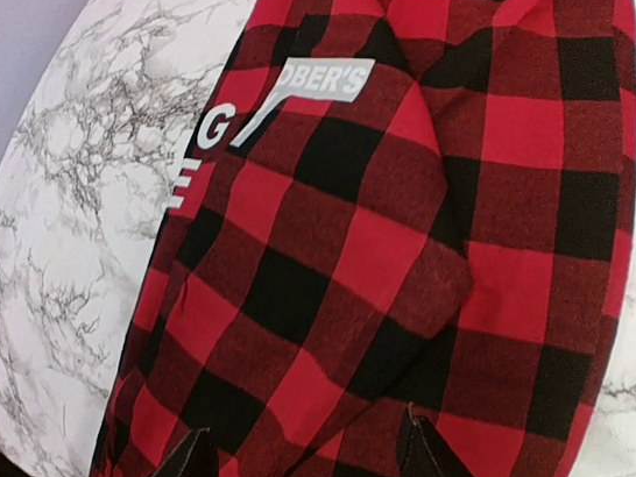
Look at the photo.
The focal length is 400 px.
**Camera-wise, the spot at x=428, y=22 or the check cloth located at x=360, y=249, which is closer?**
the check cloth located at x=360, y=249

**Where along the depth axis is the white label located at x=320, y=79, counting from the camera?**
0.217 meters

**So which is further, the spot at x=619, y=275 or the spot at x=274, y=215?**
the spot at x=274, y=215

**Which sits in front relative to the camera, the spot at x=334, y=199 or the spot at x=444, y=413?**
the spot at x=444, y=413

**Work out how far the spot at x=142, y=475 is from the camera's viewpoint.**
0.196 meters

**Is the spot at x=333, y=106 less than 0.4 meters away from where the picture was taken? (Y/N)**
Y

**What distance is there between the spot at x=444, y=413 and the spot at x=428, y=22?**
0.213 meters

